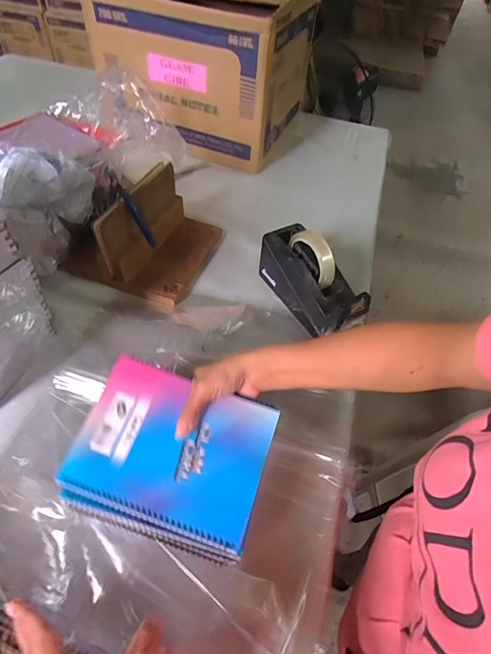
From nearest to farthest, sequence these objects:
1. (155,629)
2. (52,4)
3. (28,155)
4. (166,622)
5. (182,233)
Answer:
(155,629), (166,622), (28,155), (182,233), (52,4)

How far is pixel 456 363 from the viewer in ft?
1.177

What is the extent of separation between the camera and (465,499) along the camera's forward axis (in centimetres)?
23.9

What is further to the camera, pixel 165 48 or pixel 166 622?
pixel 165 48

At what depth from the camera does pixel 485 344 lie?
0.300 m

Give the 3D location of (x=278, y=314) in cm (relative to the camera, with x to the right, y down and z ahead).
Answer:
(5.5, -2.1, 64.8)

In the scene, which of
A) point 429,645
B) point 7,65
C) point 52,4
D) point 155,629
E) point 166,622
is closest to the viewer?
point 429,645

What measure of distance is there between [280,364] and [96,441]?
213 millimetres

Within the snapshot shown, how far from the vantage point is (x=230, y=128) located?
84.4cm

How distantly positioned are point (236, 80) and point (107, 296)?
1.613 ft

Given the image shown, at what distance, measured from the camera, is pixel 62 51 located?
5.754ft

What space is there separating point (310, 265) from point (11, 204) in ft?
1.503

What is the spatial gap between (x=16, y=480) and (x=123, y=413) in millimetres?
156

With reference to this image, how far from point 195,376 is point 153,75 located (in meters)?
0.702

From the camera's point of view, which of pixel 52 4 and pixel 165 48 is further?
pixel 52 4

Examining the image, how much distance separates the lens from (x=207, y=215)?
79.8 cm

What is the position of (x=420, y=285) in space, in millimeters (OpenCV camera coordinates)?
(820, -193, 1822)

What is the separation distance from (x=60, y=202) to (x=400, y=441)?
129.3 centimetres

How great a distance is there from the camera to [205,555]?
1.355 ft

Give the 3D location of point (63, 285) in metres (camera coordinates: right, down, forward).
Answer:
(-0.295, -0.068, 0.632)

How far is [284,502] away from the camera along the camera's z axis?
458 mm

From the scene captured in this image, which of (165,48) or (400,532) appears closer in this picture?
(400,532)

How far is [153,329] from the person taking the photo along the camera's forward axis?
60.8cm
